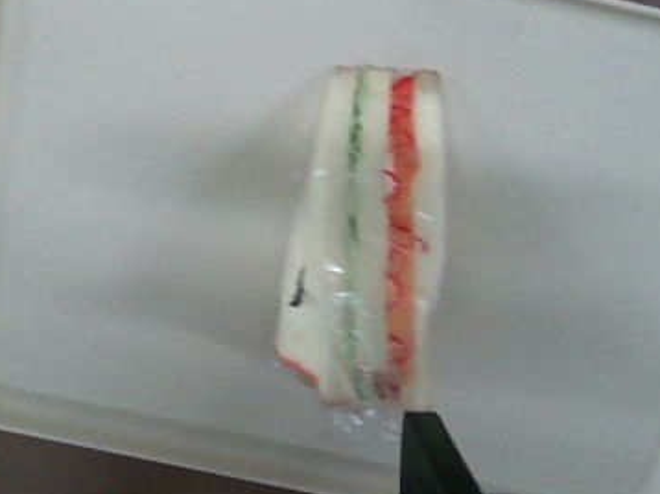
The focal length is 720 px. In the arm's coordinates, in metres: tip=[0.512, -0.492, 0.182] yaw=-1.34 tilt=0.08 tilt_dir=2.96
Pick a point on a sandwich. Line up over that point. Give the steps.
Sandwich: at (373, 238)
Going straight down, the gripper lands at: (233, 214)
Offset right in the image ≈ 0.055 m
Offset up in the image ≈ 0.010 m, after correcting for the viewing angle (in raw pixels, the point is below the landing spot)
Image right, in the arm's axes = (cos(yaw), sin(yaw)) = (cos(-1.34), sin(-1.34)) = (0.229, -0.973)
Image up, in the arm's axes = (-sin(yaw), cos(yaw)) = (0.973, 0.229)
Move = offset right × image right + offset up × image up = 0.055 × (0.229, -0.973) + 0.010 × (0.973, 0.229) = (0.022, -0.051) m
Goal = tip + move = (0.512, -0.492) + (0.022, -0.051) = (0.534, -0.543) m
Length of the move = √(0.022² + (-0.051)²) = 0.056 m
Lined up before moving (within 0.02 m)? 0.056 ≥ 0.02, so no
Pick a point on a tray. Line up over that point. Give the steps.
Tray: at (137, 111)
Going straight down, the gripper lands at: (233, 214)
Offset right in the image ≈ -0.043 m
Offset up in the image ≈ 0.049 m
Image right, in the arm's axes = (cos(yaw), sin(yaw)) = (cos(-1.34), sin(-1.34)) = (0.229, -0.973)
Image up, in the arm's axes = (-sin(yaw), cos(yaw)) = (0.973, 0.229)
Move = offset right × image right + offset up × image up = -0.043 × (0.229, -0.973) + 0.049 × (0.973, 0.229) = (0.038, 0.053) m
Goal = tip + move = (0.512, -0.492) + (0.038, 0.053) = (0.550, -0.439) m
Length of the move = √(0.038² + 0.053²) = 0.065 m
Lined up before moving (within 0.02 m)? 0.065 ≥ 0.02, so no
